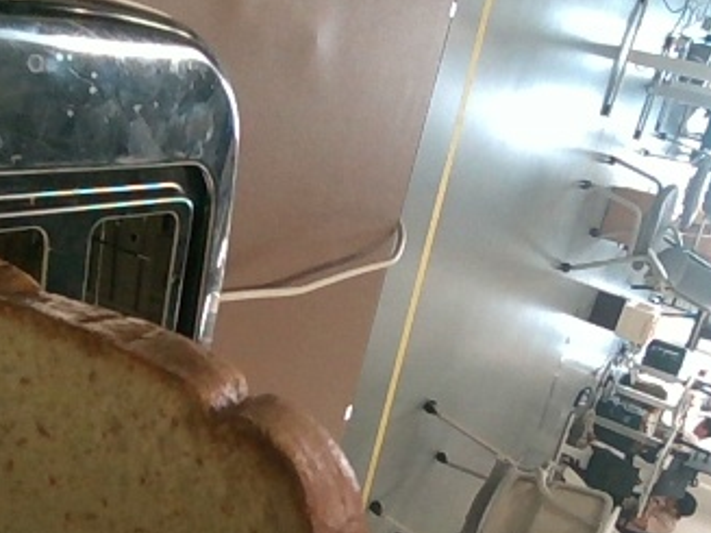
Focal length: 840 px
Point (x=390, y=199) — depth? Measure in centimeters. Round it. Approximately 83 cm.
For point (x=253, y=81) and the bread at (x=101, y=514), whose distance to the camera is larger? point (x=253, y=81)
what is distance of point (x=20, y=18) to the camera
Measure in centimeters. Round it. Roughly 20 cm from the viewpoint.
i need the depth for point (x=509, y=521)
Measure in centimeters. Round it. Somewhere near 317 cm.
Along the optical axis, what's the offset from point (x=188, y=531) to point (x=253, y=370)? Measure in centimeters. Round it. 54 cm.
